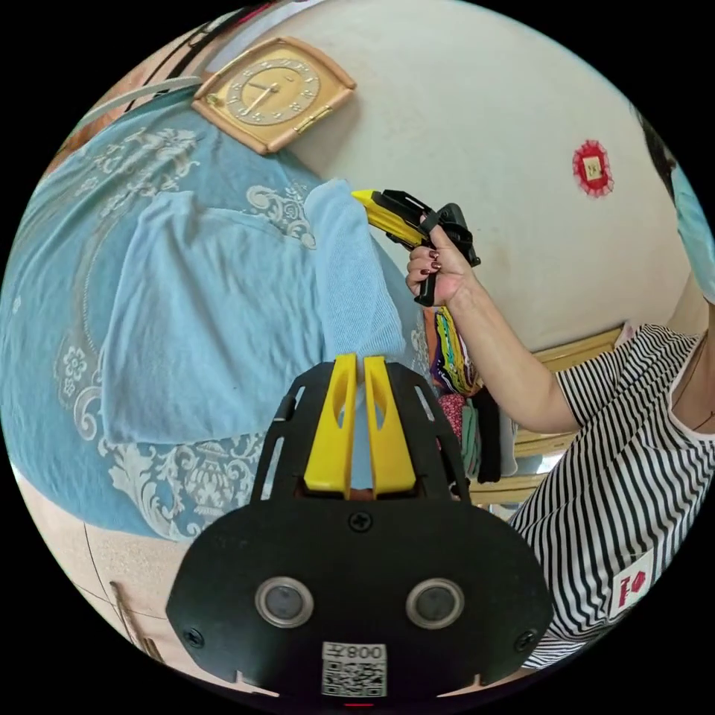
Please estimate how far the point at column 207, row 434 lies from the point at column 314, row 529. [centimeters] ~40.3 cm.
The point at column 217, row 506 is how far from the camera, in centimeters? ~28.6 cm.
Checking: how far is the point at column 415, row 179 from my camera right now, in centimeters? ~79.0 cm.
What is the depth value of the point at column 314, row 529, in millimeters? ~45 mm.
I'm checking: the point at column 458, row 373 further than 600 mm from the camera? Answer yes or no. Yes.
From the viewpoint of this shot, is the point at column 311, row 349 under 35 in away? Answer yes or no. Yes.
